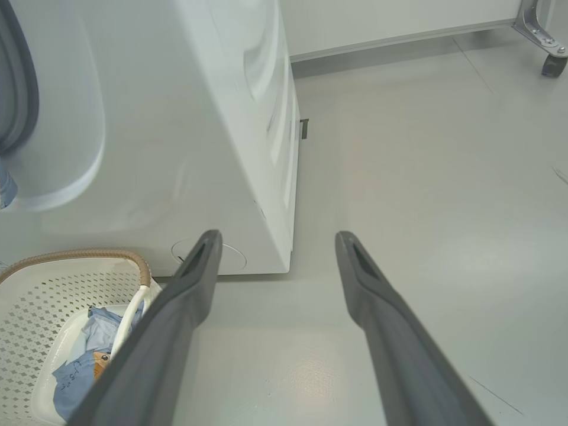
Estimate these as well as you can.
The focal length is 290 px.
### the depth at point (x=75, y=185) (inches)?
12.2 in.

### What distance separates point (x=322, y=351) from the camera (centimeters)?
38.9 cm.

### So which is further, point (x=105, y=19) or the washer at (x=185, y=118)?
The washer at (x=185, y=118).

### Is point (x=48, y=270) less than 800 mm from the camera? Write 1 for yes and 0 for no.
1

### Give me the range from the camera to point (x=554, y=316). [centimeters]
36.7 cm.

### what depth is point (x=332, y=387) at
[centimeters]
36.1 cm.

